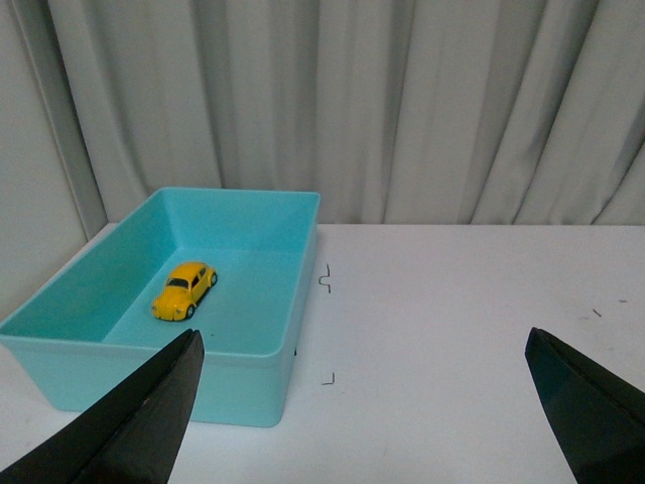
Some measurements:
Do you know how wide the yellow toy car is (millimetres)? No need to be exact.
46mm
Of the two, the yellow toy car and the turquoise bin, which is closest to the camera?
the turquoise bin
how big is the yellow toy car lengthwise
[millimetres] No need to be exact.
84mm
